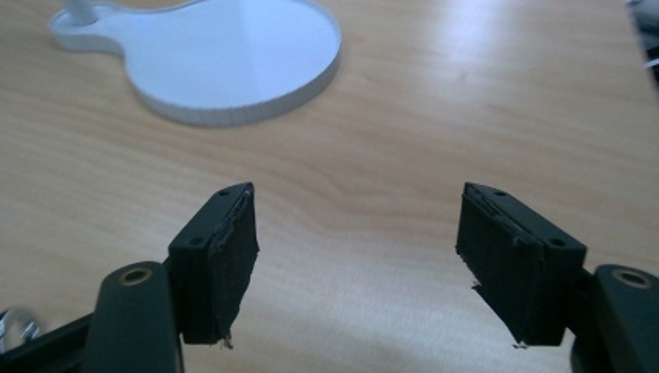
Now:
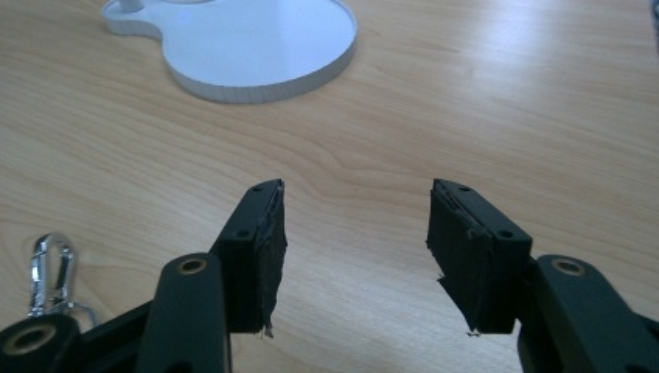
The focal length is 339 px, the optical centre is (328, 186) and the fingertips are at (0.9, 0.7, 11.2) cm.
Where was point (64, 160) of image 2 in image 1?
[19, 207]
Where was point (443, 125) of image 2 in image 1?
[444, 138]
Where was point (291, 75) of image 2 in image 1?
[275, 91]
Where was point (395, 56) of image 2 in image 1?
[383, 64]
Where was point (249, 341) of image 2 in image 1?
out of view
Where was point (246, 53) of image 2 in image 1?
[222, 68]
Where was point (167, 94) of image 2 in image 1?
[135, 119]
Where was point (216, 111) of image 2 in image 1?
[195, 136]
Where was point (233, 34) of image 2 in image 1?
[205, 47]
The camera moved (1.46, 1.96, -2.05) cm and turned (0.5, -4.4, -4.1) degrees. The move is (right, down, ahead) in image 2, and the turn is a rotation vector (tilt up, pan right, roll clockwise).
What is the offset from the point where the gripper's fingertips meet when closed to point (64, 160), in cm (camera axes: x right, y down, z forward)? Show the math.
Match in image 1: (19, 207)
Lens distortion: small
Without the rotation = (19, 207) rotated by (-0.5, 4.4, 4.1) degrees = (63, 189)
Disparity in y = 189 - 160 = 29 px
Pixels from centre = 189 - 186 = 3 px
Depth = (focal length * move down - pixels from centre * move ahead) / disparity = (339 * 1.96 - 3 * (-2.05)) / 29 = (664.44 - (-6.15)) / 29 = 670.59 / 29 = 23.1 cm
Right of the camera ≈ -18.2 cm
Down from the camera ≈ -1.7 cm
From the fingertips = (right, down, depth) - fingertips = (-18.2, -1.7, 23.1) - (0.9, 0.7, 11.2) = (-19.1, -2.4, 11.9) cm
Between the fingers? no
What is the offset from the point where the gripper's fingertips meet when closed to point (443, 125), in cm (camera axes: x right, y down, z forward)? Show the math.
Match in image 1: (444, 138)
Lens distortion: small
Without the rotation = (444, 138) rotated by (-0.5, 4.4, 4.1) degrees = (477, 149)
Disparity in x = 477 - 443 = 34 px
Pixels from centre = 477 - 328 = 149 px
Depth = (focal length * move right - pixels from centre * move ahead) / disparity = (339 * 1.46 - 149 * (-2.05)) / 34 = (494.94 - (-305.45)) / 34 = 800.39 / 34 = 23.5 cm
Right of the camera = (x - centre x) * depth / focal length = (443 - 328) * 23.5 / 339 = 8.0 cm
Down from the camera = (y - centre y) * depth / focal length = (125 - 186) * 23.5 / 339 = -4.2 cm
From the fingertips = (right, down, depth) - fingertips = (8.0, -4.2, 23.5) - (0.9, 0.7, 11.2) = (7.1, -4.9, 12.3) cm
Between the fingers? no
